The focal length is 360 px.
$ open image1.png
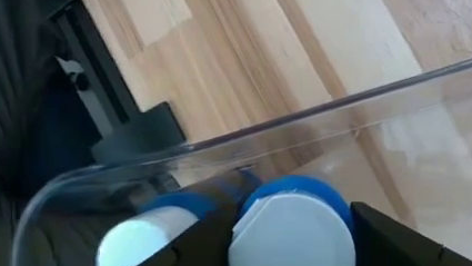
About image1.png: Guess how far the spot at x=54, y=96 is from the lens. 60.3cm.
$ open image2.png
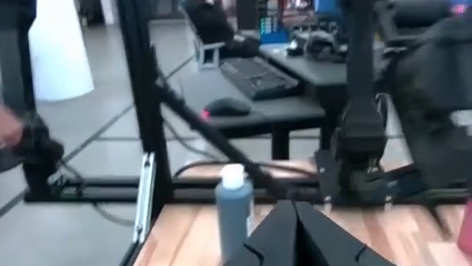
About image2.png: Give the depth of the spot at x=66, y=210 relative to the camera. 218.9cm.
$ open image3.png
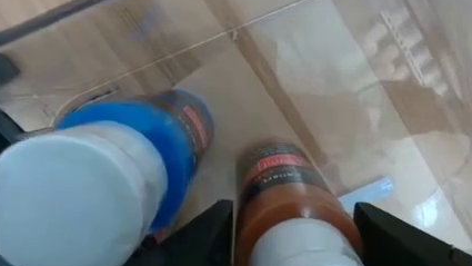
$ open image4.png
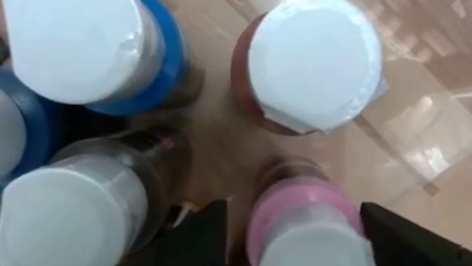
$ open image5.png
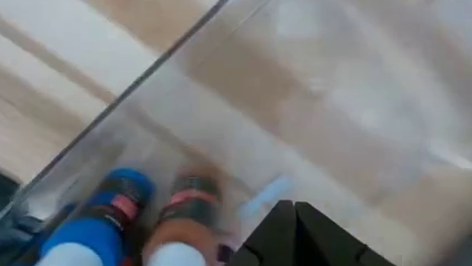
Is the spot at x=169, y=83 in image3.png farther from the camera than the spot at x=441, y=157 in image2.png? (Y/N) N.
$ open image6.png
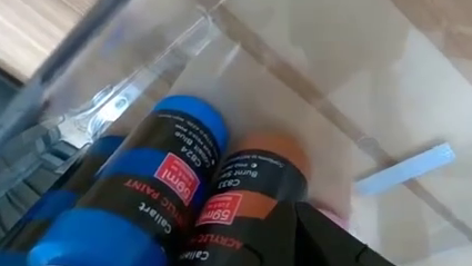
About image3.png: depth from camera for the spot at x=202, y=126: 12.9cm.
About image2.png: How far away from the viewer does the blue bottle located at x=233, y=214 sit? 46.2cm.
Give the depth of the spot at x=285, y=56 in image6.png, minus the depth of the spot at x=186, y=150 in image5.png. -10.8cm.
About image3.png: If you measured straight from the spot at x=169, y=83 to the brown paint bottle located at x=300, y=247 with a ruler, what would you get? 10.8cm.
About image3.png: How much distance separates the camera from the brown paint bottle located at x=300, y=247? 6.9cm.
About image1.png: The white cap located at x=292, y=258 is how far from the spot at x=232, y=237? 1.4cm.
